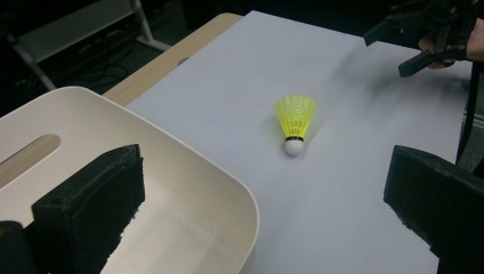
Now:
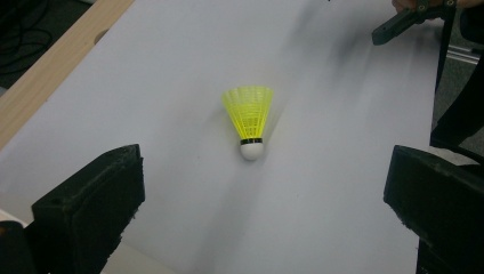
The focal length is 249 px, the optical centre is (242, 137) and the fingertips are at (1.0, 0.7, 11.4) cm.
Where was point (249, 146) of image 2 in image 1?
[292, 143]
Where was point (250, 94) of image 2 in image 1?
[298, 101]
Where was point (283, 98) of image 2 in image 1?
[324, 115]
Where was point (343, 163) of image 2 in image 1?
[372, 168]
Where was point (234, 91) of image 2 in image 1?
[286, 98]
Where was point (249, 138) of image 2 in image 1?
[293, 136]
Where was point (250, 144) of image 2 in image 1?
[293, 140]
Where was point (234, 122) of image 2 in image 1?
[282, 123]
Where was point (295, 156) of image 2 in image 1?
[330, 158]
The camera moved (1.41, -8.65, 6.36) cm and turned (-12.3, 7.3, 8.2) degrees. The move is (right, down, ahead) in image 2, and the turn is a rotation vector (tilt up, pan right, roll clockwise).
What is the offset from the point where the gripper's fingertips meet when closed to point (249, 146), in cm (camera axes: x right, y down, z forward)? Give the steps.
Match in image 1: (292, 143)
Lens distortion: small
Without the rotation = (292, 143) rotated by (12.3, -7.3, -8.2) degrees = (257, 84)
Shift in y = 84 - 146 = -62 px
Pixels from centre = 84 - 137 = -53 px
Depth = (focal length * move down - pixels from centre * move ahead) / shift = (249 * (-8.65) - (-53) * 6.36) / (-62) = (-2153.85 - (-337.08)) / (-62) = -1816.77 / (-62) = 29.3 cm
Right of the camera = (x - centre x) * depth / focal length = (249 - 242) * 29.3 / 249 = 0.8 cm
Down from the camera = (y - centre y) * depth / focal length = (146 - 137) * 29.3 / 249 = 1.1 cm
Offset = (right, down, depth) - fingertips = (0.8, 1.1, 29.3) - (1.0, 0.7, 11.4) = (-0.2, 0.4, 17.9) cm
If I closed now, would that point be between the fingertips? no
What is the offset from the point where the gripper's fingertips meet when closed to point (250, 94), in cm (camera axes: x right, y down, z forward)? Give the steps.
Match in image 1: (298, 101)
Lens distortion: small
Without the rotation = (298, 101) rotated by (12.3, -7.3, -8.2) degrees = (258, 39)
Shift in y = 39 - 94 = -55 px
Pixels from centre = 39 - 137 = -98 px
Depth = (focal length * move down - pixels from centre * move ahead) / shift = (249 * (-8.65) - (-98) * 6.36) / (-55) = (-2153.85 - (-623.28)) / (-55) = -1530.57 / (-55) = 27.8 cm
Right of the camera = (x - centre x) * depth / focal length = (250 - 242) * 27.8 / 249 = 0.9 cm
Down from the camera = (y - centre y) * depth / focal length = (94 - 137) * 27.8 / 249 = -4.8 cm
Offset = (right, down, depth) - fingertips = (0.9, -4.8, 27.8) - (1.0, 0.7, 11.4) = (-0.1, -5.5, 16.4) cm
If I closed now, would that point be between the fingertips? no
